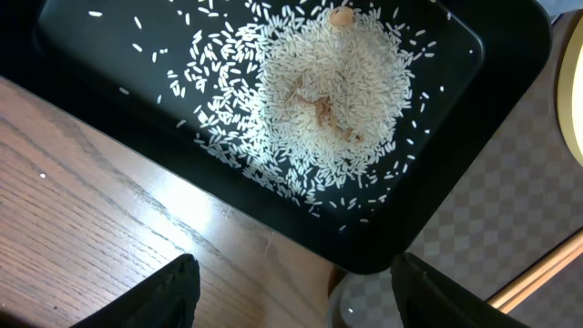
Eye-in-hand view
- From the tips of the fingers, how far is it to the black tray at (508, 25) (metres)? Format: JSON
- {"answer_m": 0.197}
